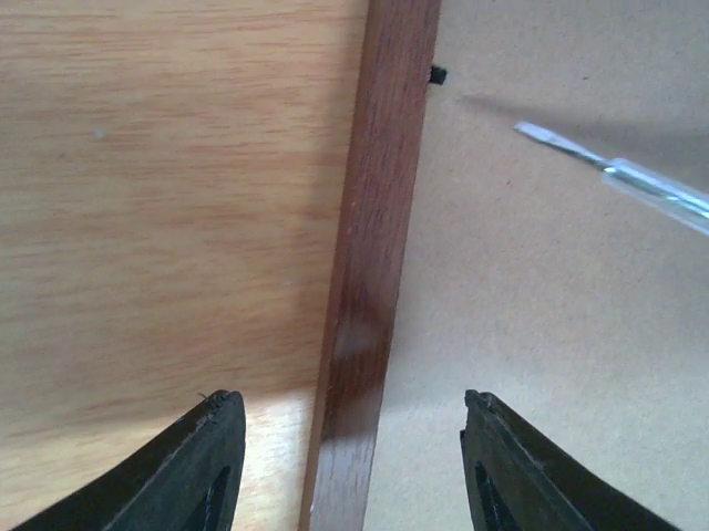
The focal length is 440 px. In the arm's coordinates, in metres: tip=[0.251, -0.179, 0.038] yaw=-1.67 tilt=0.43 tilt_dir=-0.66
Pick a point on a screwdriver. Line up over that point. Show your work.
Screwdriver: at (672, 198)
Spot straight below the gripper: (338, 387)
Offset right in the picture ≈ 0.107 m
Offset up in the picture ≈ 0.051 m
Picture right, in the arm's axes = (cos(yaw), sin(yaw)) = (cos(-1.67), sin(-1.67)) = (-0.099, -0.995)
Picture up, in the arm's axes = (-sin(yaw), cos(yaw)) = (0.995, -0.099)
Move = offset right × picture right + offset up × picture up = 0.107 × (-0.099, -0.995) + 0.051 × (0.995, -0.099) = (0.040, -0.112) m
New position = tip + move = (0.251, -0.179) + (0.040, -0.112) = (0.291, -0.291) m
Distance to move = √(0.040² + (-0.112)²) = 0.119 m
Lined up before the move (within 0.02 m)? 0.119 ≥ 0.02, so no
